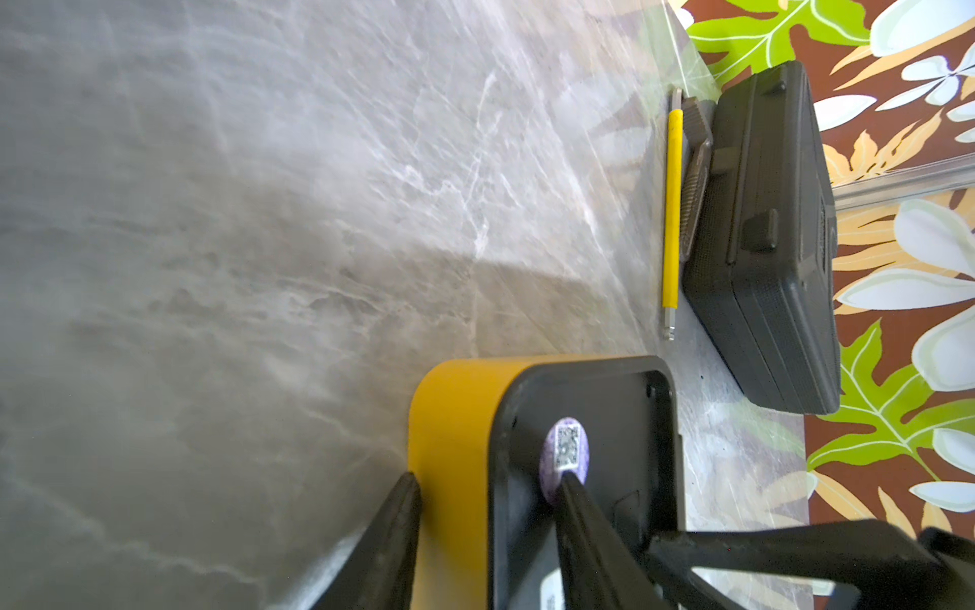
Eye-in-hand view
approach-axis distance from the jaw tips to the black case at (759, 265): 138 mm
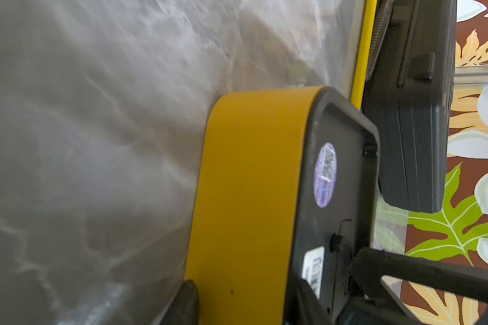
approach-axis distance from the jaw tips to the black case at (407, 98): 172 mm
